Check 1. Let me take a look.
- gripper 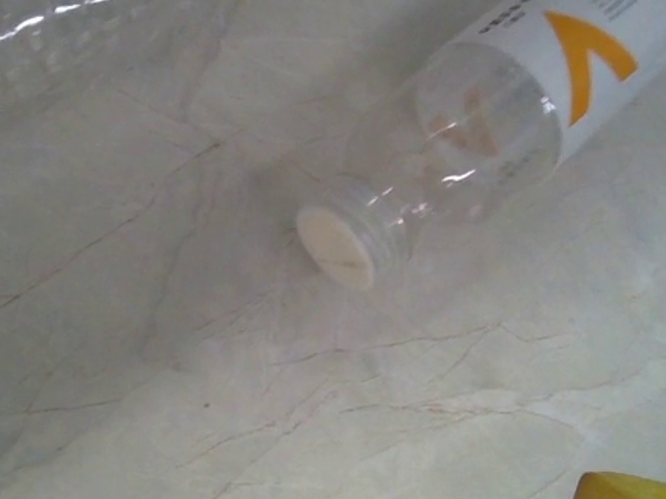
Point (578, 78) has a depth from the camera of 22.6 cm.
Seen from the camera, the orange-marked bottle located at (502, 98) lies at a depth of 22.5 cm.
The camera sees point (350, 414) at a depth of 23.1 cm.
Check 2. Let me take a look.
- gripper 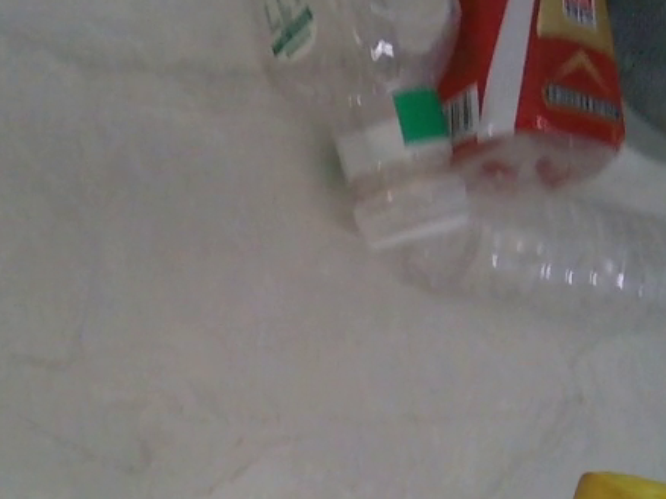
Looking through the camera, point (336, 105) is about 21.9 cm away.
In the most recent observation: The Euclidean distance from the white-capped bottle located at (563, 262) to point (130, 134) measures 16.8 cm.
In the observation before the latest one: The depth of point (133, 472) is 19.6 cm.
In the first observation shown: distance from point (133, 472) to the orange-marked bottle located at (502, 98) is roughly 18.6 cm
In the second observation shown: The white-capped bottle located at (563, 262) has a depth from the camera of 23.7 cm.
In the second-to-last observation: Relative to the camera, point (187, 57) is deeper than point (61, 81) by 4.4 cm.
